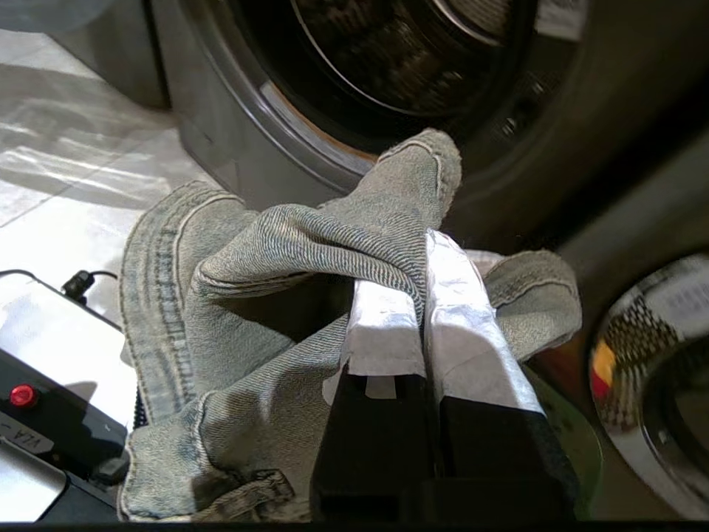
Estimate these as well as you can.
Q1. Verify: the point at column 690, row 218 has smaller depth from the camera than the point at column 165, row 174. Format: JSON
A1. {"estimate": true}

Q2. Verify: the point at column 278, row 182 has smaller depth from the camera than the point at column 648, row 117. Format: JSON
A2. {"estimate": false}

Q3. Verify: the point at column 56, row 111 has smaller depth from the camera than the point at column 368, row 95. Format: JSON
A3. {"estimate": false}

Q4. How far away from the viewer does the point at column 176, row 117 sit in mm? Format: JSON
A4. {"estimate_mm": 941}

Q5. Measure the point at column 648, row 117 to the point at column 56, row 111, straight line. Measure in mm. Format: JSON
A5. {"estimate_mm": 1133}

Q6. Based on this photo, what's the distance between the point at column 368, row 95 and the point at column 278, row 182 in mm? Format: JSON
A6. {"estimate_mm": 218}

